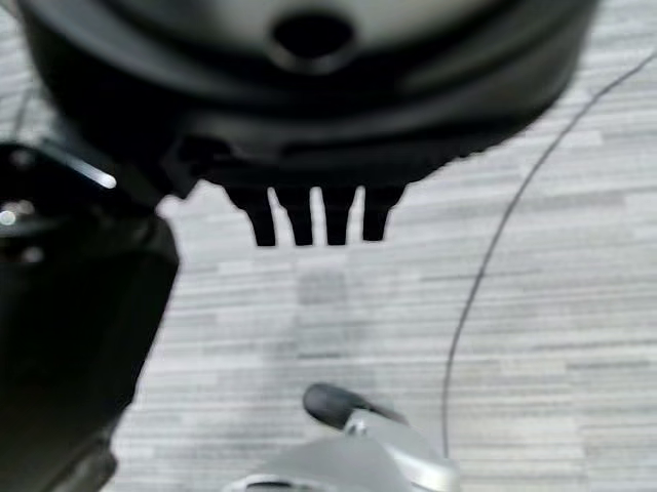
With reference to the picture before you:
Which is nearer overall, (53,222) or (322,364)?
(53,222)

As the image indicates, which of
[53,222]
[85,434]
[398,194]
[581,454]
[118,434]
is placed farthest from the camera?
[118,434]

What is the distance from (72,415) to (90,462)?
21mm

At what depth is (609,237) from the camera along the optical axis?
578mm

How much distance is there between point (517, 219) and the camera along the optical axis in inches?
24.25

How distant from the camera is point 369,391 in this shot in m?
0.60

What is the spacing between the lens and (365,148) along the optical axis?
0.06 metres

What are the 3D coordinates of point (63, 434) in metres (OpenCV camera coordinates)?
(-0.063, 0.042, 0.073)

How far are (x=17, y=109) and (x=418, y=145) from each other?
1.20 m

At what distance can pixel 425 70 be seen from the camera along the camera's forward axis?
0.05 metres

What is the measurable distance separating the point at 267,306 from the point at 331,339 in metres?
0.16

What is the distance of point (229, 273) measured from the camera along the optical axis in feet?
2.45

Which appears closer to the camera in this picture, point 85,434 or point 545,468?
point 85,434

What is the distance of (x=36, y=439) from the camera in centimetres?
6.8

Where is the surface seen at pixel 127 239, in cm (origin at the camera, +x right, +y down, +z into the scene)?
(-4.5, -0.4, 6.9)

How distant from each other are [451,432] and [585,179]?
0.55 m

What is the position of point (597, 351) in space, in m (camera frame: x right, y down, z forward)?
(0.478, 0.167, 0.547)

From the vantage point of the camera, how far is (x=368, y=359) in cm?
61.3

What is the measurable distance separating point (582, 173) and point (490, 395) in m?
0.47

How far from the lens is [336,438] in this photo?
8.09 inches

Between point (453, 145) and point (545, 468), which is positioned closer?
point (453, 145)

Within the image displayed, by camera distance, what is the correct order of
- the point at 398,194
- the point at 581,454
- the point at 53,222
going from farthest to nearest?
the point at 581,454
the point at 398,194
the point at 53,222

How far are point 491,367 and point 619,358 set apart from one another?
21.3cm
